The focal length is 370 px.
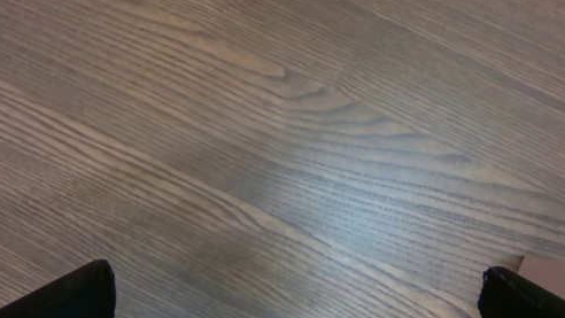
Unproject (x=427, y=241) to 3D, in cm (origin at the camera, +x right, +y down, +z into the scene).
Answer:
(12.6, 7.2, 31.9)

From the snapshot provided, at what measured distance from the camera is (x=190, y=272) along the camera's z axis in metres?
0.309

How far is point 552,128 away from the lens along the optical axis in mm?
337

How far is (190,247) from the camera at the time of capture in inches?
12.29

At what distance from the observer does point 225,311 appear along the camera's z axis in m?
0.306

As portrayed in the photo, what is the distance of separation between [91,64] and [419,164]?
0.304 m

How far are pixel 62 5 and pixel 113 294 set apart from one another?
334 millimetres

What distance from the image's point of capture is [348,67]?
0.340 meters

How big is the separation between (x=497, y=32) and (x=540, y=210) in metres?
0.174

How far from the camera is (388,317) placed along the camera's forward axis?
12.16 inches

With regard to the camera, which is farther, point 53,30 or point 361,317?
point 53,30

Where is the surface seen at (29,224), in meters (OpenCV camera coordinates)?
(-0.204, 0.053, 0.311)

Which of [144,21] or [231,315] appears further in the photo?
[144,21]

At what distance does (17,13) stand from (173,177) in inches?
8.08

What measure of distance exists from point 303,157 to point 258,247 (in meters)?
0.084

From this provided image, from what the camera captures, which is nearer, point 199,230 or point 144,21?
point 199,230

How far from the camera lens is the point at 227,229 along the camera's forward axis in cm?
31.5

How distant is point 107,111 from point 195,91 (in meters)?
0.077

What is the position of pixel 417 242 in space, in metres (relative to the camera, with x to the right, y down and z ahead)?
(0.117, 0.072, 0.318)

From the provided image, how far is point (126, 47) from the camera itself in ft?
1.101

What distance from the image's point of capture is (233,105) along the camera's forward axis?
0.331m
